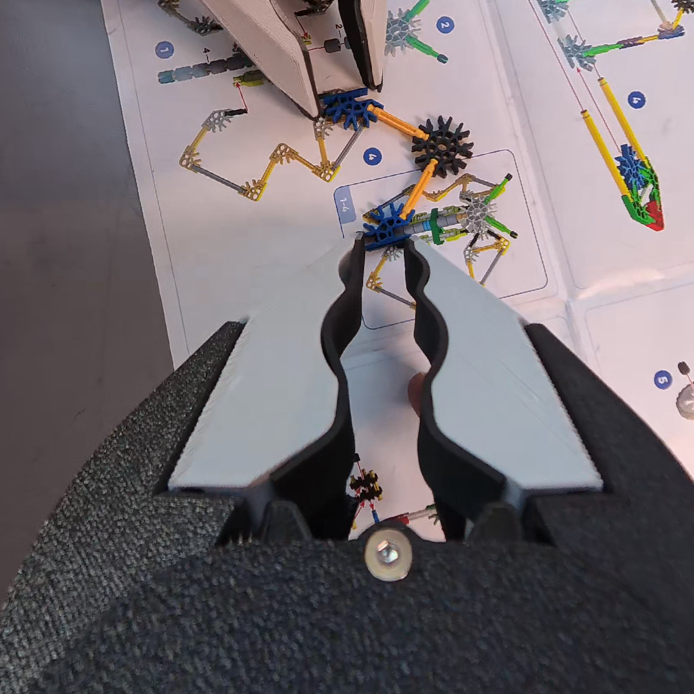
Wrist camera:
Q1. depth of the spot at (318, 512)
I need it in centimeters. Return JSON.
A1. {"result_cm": 15.7}

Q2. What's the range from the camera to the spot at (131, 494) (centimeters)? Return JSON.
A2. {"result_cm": 7.0}

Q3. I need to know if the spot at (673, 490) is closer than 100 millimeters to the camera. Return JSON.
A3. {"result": true}

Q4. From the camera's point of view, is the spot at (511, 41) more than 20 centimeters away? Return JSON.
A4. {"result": false}

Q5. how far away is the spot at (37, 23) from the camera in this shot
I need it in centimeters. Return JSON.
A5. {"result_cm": 15.3}

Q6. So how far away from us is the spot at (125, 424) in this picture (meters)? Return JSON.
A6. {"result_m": 0.081}

